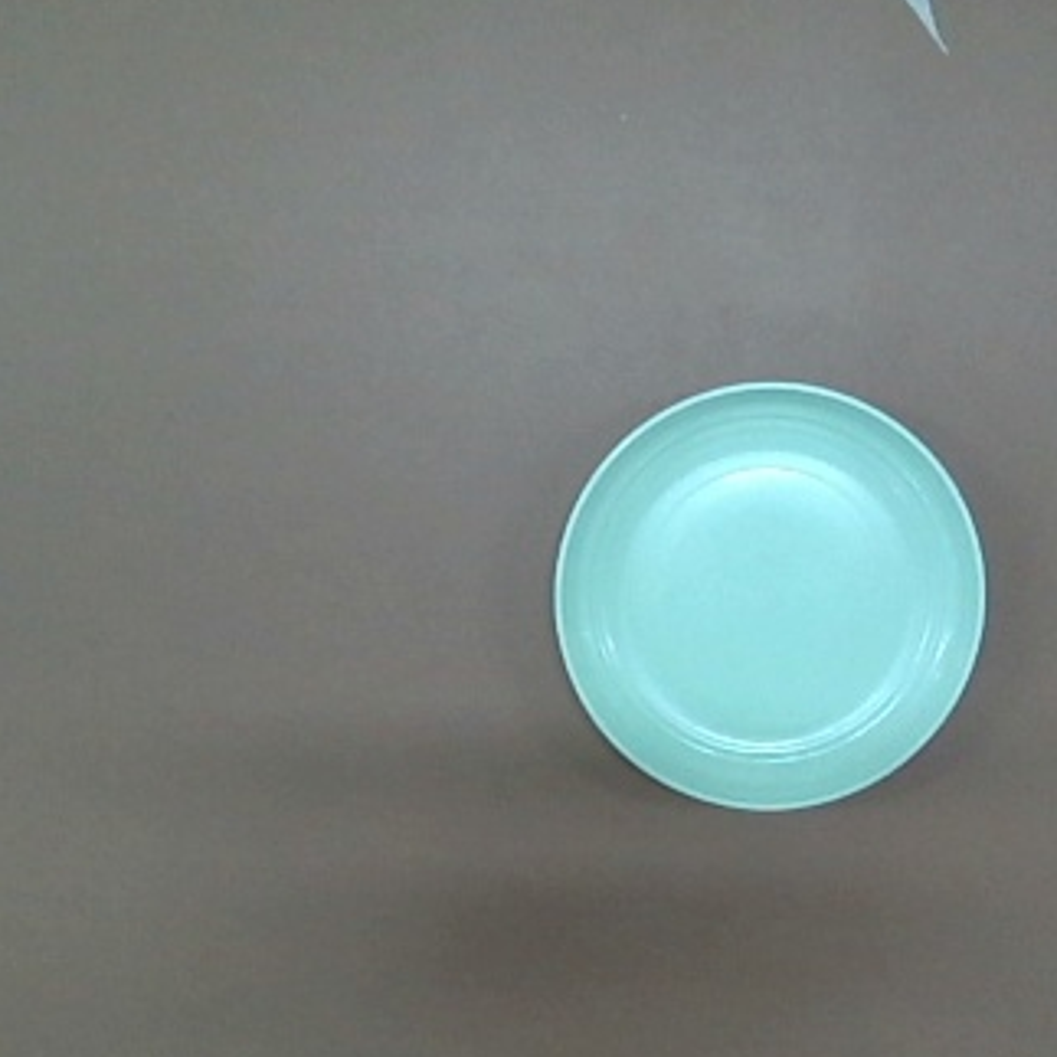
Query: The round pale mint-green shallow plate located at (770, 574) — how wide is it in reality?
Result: About 7.7 inches.
